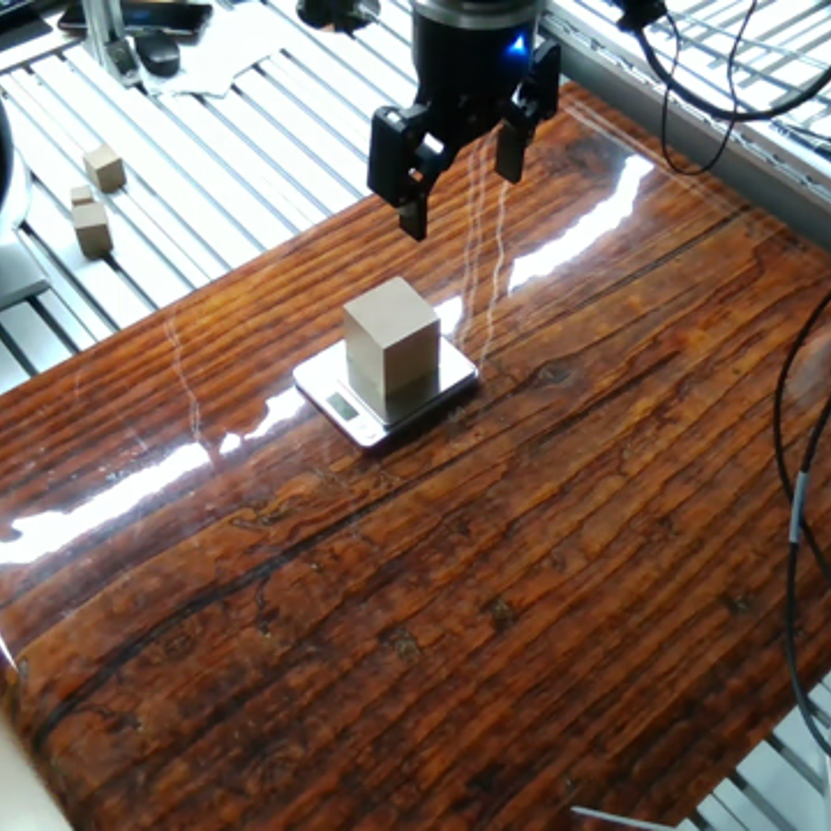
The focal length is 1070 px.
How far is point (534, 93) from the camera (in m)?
0.732
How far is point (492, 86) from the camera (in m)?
0.628
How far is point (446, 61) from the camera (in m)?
0.618
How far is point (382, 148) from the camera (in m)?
0.652
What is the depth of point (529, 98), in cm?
73.0
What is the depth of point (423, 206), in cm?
69.6
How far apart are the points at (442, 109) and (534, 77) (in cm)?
9.5
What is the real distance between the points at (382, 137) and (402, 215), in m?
0.068
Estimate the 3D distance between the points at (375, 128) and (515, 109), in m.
0.100
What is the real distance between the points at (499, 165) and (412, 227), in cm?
9.6
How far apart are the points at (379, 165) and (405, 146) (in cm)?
3.2
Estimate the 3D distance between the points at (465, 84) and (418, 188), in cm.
7.7
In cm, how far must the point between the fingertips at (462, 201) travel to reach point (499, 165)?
4.4
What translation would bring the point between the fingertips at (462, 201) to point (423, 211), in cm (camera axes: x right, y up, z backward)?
-2.7, -1.5, 4.3
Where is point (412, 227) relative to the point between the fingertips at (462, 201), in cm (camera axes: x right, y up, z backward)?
-3.5, -2.4, 3.4
